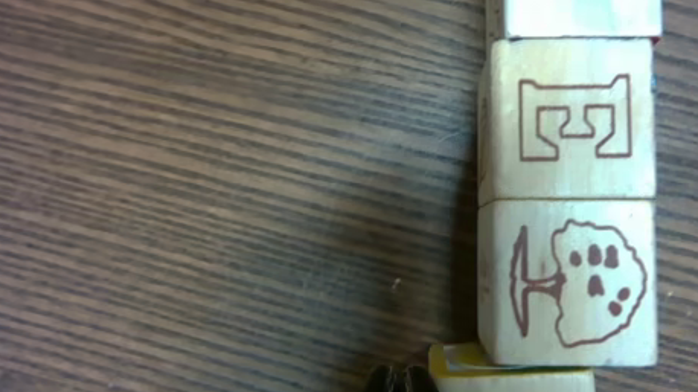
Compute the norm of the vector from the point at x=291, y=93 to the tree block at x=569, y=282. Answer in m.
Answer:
around 0.080 m
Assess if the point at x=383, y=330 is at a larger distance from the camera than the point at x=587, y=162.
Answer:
yes
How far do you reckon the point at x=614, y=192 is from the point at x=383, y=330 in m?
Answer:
around 0.061 m
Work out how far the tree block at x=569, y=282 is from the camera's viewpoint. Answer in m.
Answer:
around 0.086 m
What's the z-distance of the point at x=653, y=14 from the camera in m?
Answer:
around 0.089 m
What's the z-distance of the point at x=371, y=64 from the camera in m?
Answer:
around 0.126 m
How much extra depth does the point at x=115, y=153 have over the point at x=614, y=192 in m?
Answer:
around 0.047 m
